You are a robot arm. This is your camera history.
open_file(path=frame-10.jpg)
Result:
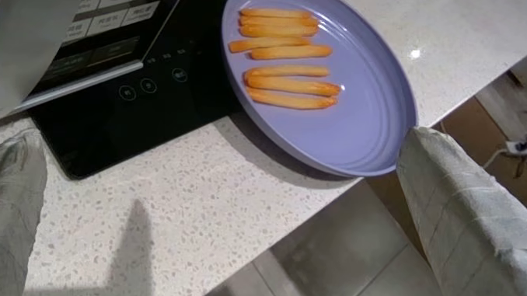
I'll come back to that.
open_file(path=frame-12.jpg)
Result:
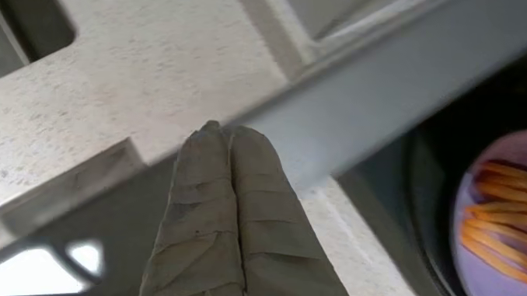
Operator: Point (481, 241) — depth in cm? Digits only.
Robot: 48.7
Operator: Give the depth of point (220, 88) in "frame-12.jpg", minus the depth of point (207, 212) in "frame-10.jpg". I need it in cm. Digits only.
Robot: 14.3
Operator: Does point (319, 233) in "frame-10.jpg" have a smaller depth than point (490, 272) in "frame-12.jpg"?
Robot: no
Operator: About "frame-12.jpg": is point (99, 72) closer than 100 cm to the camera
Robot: yes
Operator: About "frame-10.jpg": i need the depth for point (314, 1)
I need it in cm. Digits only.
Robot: 49.0
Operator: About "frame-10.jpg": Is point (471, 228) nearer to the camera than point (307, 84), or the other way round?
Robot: point (471, 228)
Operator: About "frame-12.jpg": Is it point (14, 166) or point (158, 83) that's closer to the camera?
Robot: point (14, 166)
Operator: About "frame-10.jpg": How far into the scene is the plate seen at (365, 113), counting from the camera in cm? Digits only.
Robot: 46.8
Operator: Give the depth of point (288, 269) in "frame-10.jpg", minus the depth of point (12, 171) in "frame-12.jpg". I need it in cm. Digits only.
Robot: 96.5
